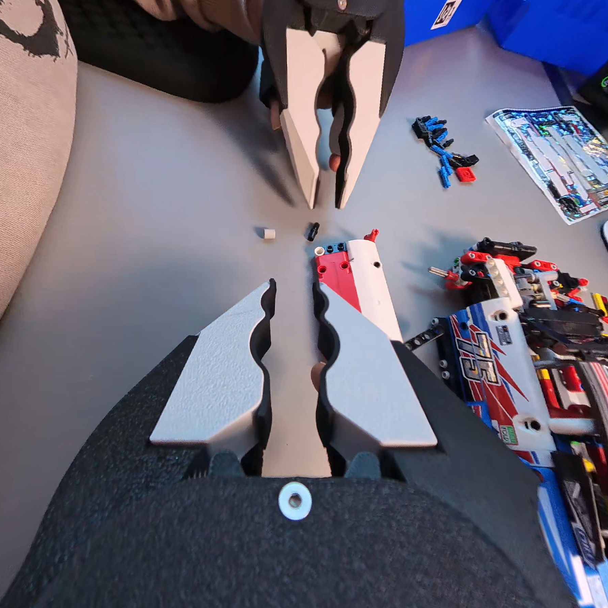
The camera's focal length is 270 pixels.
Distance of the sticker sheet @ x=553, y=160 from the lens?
33.9 cm.
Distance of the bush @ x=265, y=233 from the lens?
20.2 cm.
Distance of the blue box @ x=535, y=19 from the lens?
39.8 cm.
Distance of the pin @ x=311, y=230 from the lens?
21.4 cm.
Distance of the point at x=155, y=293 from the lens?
17.3 cm.
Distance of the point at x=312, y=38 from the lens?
17.0 cm.
